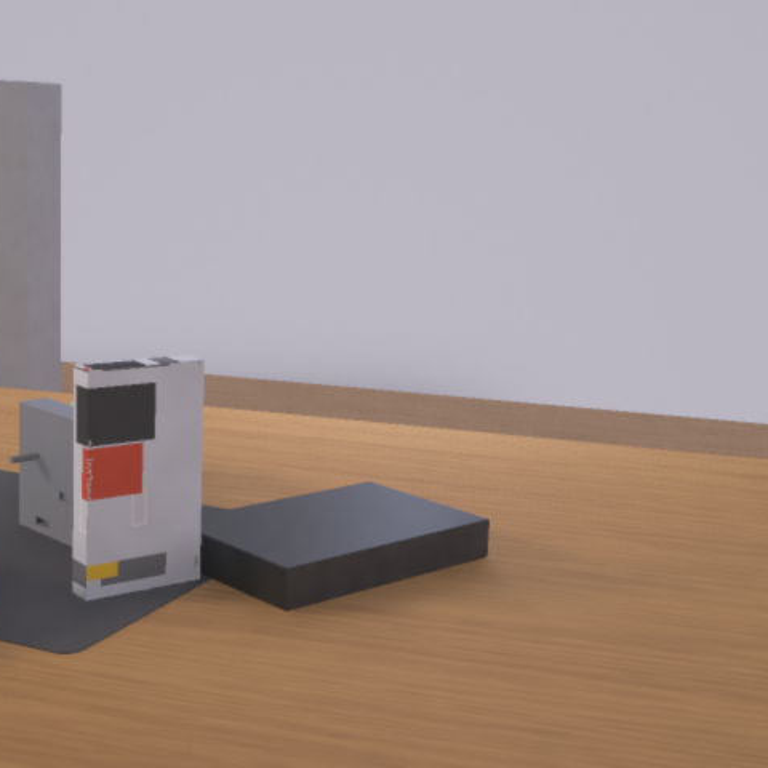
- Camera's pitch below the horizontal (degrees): 11°
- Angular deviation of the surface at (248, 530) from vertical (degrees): 90°
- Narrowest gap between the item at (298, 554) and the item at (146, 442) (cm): 0.5 cm
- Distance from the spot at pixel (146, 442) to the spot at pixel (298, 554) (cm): 12.0 cm
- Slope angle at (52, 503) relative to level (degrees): 89°
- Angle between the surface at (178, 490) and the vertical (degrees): 0°
